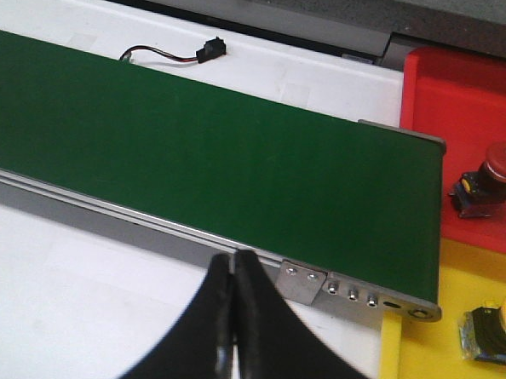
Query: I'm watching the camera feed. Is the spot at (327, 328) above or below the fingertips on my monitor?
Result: Below
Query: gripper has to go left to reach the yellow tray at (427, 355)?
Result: No
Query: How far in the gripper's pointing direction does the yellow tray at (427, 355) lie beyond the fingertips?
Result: Around 166 mm
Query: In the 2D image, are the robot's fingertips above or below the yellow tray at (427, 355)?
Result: Above
